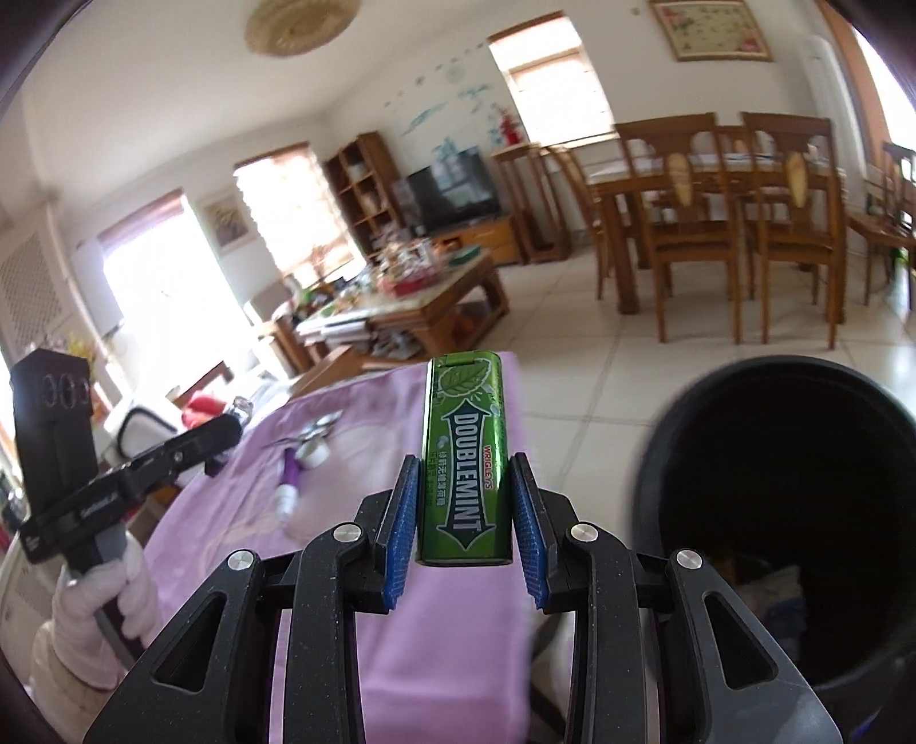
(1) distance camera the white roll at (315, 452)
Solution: ~38.5 cm.
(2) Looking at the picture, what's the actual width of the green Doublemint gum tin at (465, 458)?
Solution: ~2.9 cm.
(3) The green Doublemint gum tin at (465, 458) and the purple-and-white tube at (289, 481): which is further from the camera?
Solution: The purple-and-white tube.
